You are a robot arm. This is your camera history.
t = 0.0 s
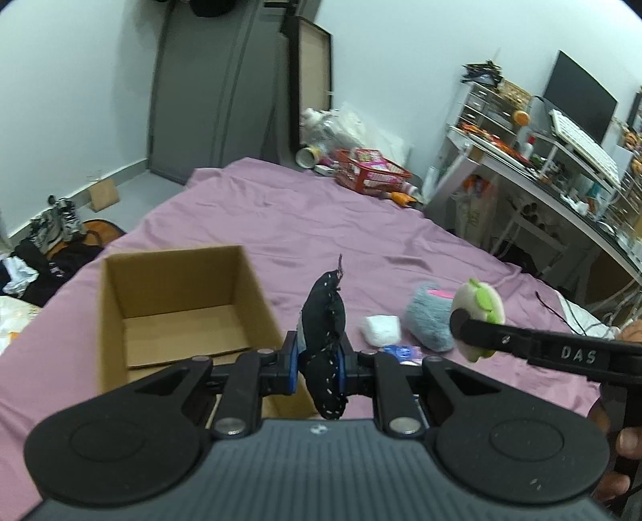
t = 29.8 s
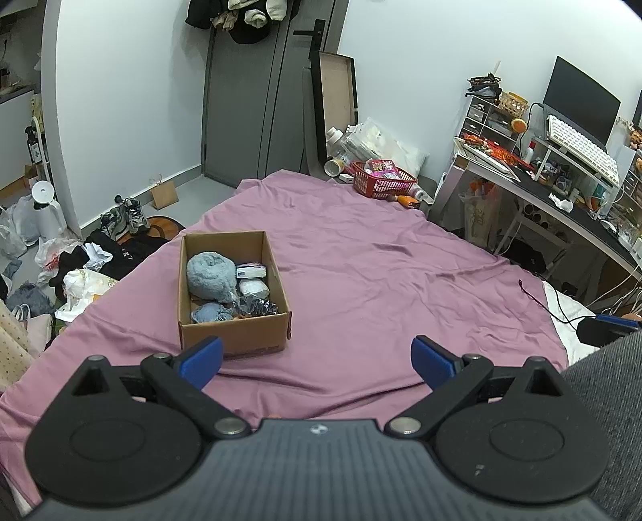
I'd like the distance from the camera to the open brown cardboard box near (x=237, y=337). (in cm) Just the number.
40.7
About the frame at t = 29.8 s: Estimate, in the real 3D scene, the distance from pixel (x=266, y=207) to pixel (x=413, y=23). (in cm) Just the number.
101.2
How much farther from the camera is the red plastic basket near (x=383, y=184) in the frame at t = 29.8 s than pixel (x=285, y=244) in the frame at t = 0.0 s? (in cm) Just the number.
44.2
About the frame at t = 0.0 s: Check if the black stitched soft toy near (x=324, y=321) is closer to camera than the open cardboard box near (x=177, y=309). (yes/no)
Yes
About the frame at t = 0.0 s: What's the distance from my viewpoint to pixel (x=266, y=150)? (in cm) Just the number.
125.1
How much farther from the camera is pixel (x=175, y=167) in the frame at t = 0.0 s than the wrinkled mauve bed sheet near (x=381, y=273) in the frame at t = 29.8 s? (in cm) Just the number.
78.2
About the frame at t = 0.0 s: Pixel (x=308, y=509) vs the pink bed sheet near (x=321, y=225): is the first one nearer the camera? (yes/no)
Yes
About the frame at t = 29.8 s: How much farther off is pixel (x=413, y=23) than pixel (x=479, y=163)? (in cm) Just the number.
15.6
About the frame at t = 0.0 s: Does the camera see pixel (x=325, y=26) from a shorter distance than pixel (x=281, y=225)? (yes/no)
No
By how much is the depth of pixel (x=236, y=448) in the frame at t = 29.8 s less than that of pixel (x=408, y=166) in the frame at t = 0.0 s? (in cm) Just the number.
105.6
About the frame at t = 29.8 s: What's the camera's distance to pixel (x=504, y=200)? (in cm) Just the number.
102.0
